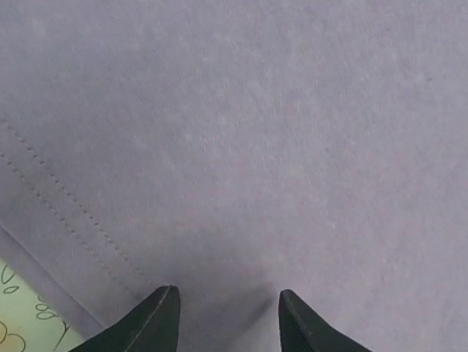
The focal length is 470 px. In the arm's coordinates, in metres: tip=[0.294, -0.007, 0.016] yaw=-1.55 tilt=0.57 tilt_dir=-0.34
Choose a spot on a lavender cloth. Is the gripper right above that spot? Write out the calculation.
Lavender cloth: pixel (312, 127)
Spot straight below the gripper: (220, 289)
Offset right in the image ~ 0.028 m
Offset up in the image ~ 0.051 m
Image right, in the arm's axes = (cos(yaw), sin(yaw)) = (cos(-1.55), sin(-1.55)) = (0.021, -1.000)
Image up, in the arm's axes = (-sin(yaw), cos(yaw)) = (1.000, 0.021)
Move = offset right * image right + offset up * image up = 0.028 * (0.021, -1.000) + 0.051 * (1.000, 0.021) = (0.052, -0.027) m
New position = tip + move = (0.294, -0.007) + (0.052, -0.027) = (0.346, -0.034) m
Distance to move = sqrt(0.052**2 + (-0.027)**2) = 0.059 m
Lined up (within 0.02 m)? 0.059 >= 0.02, so no
